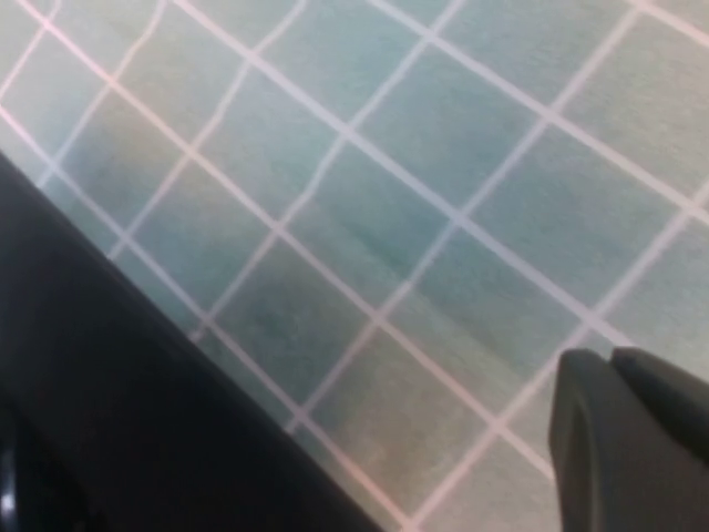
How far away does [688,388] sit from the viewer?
98mm

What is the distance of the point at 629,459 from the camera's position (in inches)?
2.90

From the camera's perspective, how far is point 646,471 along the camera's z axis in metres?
0.070

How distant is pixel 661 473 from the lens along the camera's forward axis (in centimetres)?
6.9

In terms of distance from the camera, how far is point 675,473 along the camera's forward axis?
0.227 ft

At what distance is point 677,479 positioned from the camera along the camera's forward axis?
0.222ft

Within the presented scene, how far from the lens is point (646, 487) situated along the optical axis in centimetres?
6.6

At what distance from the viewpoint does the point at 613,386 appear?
97 mm
